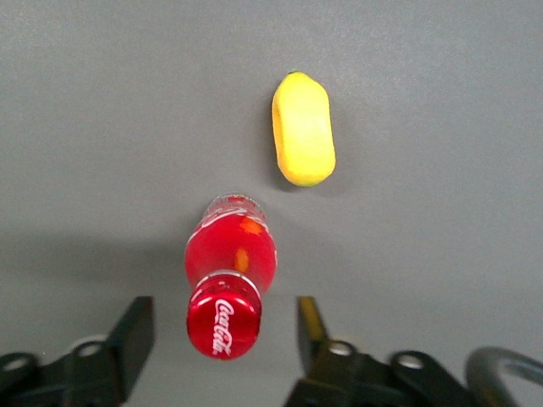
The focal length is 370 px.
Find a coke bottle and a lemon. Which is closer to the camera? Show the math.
Coke bottle: at (227, 272), depth ≈ 14.3 cm
Lemon: at (303, 129), depth ≈ 25.4 cm
Compare the depths: 14.3 < 25.4
Closer: coke bottle
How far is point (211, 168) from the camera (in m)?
0.305
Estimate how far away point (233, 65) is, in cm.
29.6
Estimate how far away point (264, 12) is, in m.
0.292
